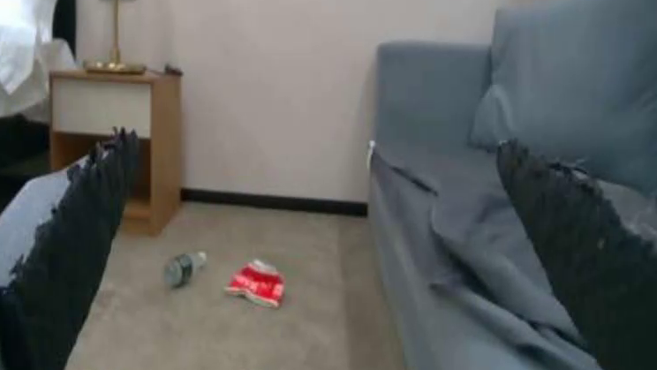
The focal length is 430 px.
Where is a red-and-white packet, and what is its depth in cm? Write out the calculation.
Position in the image: (260, 283)
Edges: (235, 274), (283, 290)
Size in the image = sqrt((283 - 235)^2 + (290 - 274)^2) = 51 px
Physical size ≈ 15.4 cm
Distance from the camera = focal length * physical size / size in the image = 430 * 15.4 / 51 = 129.8 cm
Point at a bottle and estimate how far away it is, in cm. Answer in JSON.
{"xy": [183, 265], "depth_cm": 127.2}
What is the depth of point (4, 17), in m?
1.345
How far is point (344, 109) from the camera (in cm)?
187.2
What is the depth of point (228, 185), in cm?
194.5
